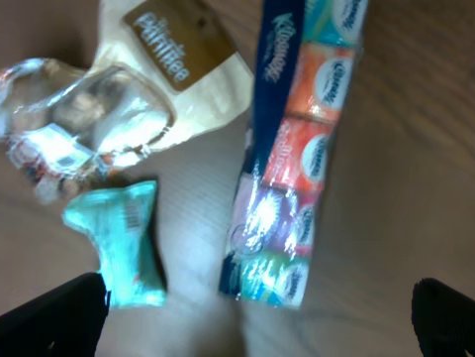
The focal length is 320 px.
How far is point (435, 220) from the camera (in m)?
0.308
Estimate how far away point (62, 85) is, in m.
0.256
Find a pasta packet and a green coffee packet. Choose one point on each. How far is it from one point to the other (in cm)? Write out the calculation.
Pasta packet: at (80, 122), depth ~ 26.8 cm
Green coffee packet: at (109, 213), depth ~ 28.6 cm
Gap across the image ~ 8.0 cm
Depth gap = 28.6 - 26.8 = 1.8 cm
Total distance = sqrt(gap across the image**2 + depth gap**2) = sqrt(8.0**2 + 1.8**2) = 8.2 cm
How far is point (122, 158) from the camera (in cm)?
30.8
